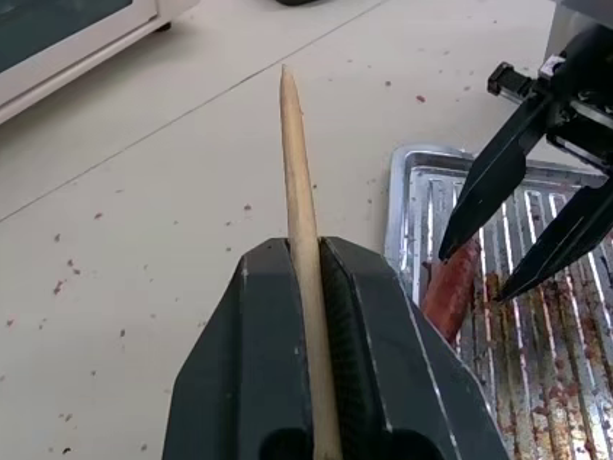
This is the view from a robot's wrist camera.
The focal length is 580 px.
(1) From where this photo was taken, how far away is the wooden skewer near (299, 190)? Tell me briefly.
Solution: Looks like 111 mm.
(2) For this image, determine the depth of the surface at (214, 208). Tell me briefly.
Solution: Somewhere near 303 mm.
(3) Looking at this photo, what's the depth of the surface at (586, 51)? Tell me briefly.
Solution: 212 mm from the camera.
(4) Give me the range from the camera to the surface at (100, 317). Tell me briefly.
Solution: Looks like 250 mm.
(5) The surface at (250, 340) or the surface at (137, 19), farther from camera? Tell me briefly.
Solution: The surface at (137, 19) is further.
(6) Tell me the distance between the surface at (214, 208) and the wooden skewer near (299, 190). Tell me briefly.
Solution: 198 mm
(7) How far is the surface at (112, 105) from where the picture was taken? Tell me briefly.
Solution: About 384 mm from the camera.
